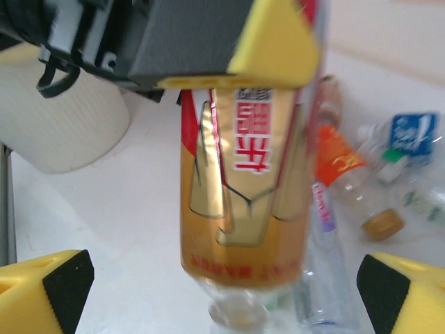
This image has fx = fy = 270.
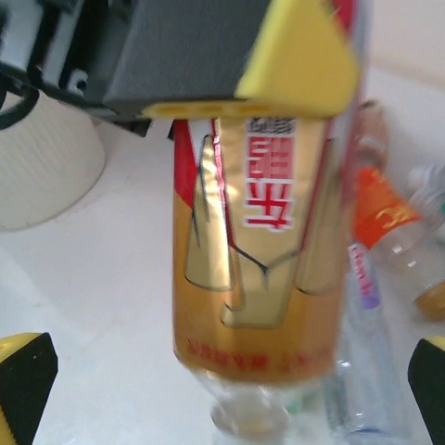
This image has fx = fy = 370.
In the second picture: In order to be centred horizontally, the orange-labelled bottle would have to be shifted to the left.
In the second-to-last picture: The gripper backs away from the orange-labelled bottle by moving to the left.
